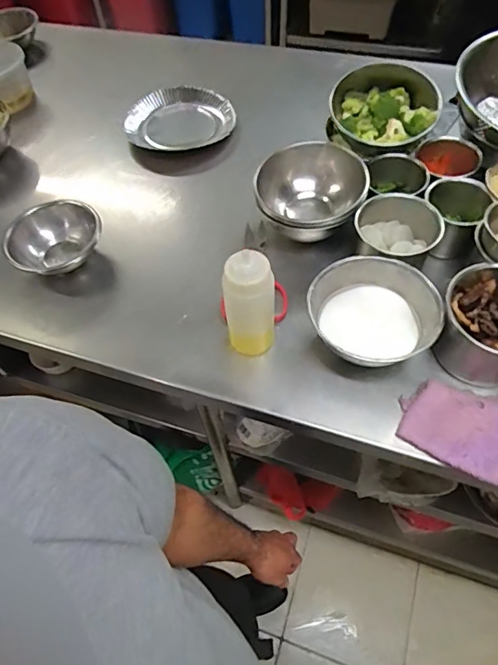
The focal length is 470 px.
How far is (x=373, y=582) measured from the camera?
1.238 m

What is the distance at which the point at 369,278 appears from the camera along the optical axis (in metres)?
0.685

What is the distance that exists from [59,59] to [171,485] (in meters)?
1.181

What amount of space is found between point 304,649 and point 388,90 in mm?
1273

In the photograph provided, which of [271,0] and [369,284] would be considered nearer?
[369,284]

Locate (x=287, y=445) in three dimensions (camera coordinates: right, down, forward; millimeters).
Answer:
(75, 225, 932)

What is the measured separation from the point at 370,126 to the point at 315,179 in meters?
0.135

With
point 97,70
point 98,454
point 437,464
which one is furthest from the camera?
point 97,70

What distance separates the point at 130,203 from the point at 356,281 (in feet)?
1.516

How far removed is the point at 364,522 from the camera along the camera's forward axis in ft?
3.738

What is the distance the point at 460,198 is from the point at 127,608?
0.731 m

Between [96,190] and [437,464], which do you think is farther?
[96,190]

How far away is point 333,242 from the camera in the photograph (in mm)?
792

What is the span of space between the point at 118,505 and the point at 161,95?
974 millimetres

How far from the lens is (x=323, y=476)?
3.002 feet

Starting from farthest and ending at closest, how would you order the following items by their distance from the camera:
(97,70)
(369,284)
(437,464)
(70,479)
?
(97,70), (369,284), (437,464), (70,479)

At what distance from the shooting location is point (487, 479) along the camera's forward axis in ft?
1.824

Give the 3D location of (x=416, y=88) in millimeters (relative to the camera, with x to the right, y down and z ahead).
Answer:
(280, -406, 820)

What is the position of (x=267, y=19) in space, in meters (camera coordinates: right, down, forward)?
(0.086, -1.516, 2.368)

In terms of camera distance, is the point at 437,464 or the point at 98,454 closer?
the point at 98,454

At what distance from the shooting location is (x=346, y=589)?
4.074 feet

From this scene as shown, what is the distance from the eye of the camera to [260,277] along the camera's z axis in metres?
0.558

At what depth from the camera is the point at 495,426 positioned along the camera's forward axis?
1.906ft
